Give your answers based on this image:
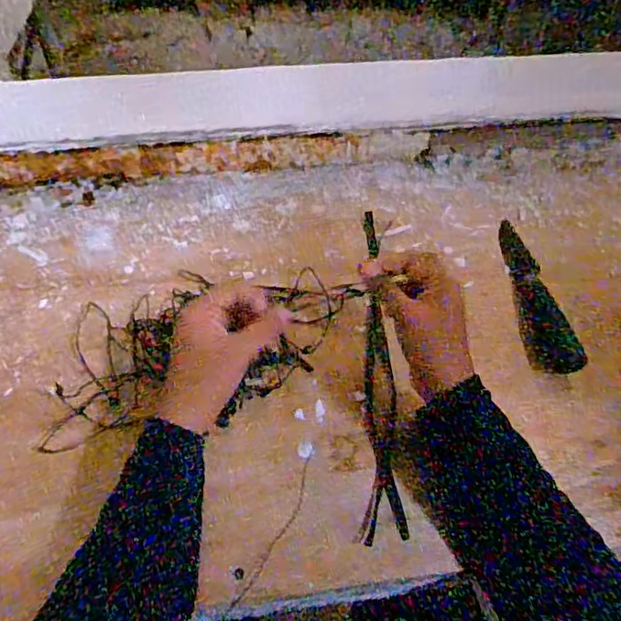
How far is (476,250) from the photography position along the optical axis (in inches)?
23.78

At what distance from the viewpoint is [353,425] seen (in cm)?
47.1

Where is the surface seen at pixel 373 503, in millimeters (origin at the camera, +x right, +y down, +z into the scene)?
(49, 152, 438)

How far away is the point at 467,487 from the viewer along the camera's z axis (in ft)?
1.423

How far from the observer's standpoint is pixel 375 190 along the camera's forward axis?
65.1cm

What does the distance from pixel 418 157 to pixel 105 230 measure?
1.217 ft

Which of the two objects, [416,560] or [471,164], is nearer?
[416,560]

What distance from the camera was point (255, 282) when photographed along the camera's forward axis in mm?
565

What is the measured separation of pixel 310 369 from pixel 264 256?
5.73 inches

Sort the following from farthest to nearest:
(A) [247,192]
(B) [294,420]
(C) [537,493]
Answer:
(A) [247,192] > (B) [294,420] > (C) [537,493]

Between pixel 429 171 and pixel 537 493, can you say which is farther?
pixel 429 171

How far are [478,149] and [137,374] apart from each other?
48.2 centimetres

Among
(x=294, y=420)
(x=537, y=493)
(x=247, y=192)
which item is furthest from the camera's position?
(x=247, y=192)

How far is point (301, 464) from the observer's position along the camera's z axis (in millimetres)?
457

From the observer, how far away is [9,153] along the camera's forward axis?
591mm

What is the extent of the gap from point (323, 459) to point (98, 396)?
0.655 feet

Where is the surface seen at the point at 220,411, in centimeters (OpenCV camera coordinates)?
(-7.7, 8.6, 47.5)

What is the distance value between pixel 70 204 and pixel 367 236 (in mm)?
329

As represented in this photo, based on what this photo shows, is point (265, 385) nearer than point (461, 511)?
No

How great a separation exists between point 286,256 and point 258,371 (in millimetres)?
141

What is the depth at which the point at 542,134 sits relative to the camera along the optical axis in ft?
2.326

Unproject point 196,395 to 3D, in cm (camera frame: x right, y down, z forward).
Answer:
(-9.9, 7.3, 48.1)

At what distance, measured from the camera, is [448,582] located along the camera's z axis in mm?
409
